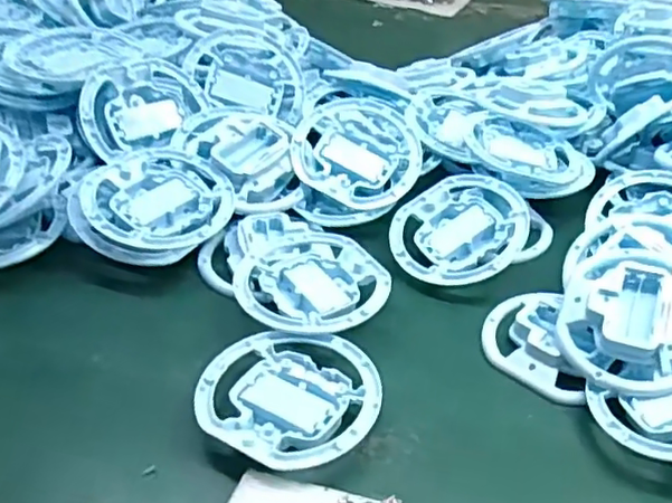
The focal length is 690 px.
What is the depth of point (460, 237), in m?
0.522
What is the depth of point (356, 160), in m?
0.571
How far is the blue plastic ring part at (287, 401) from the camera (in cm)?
41.1
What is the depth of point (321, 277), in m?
0.472
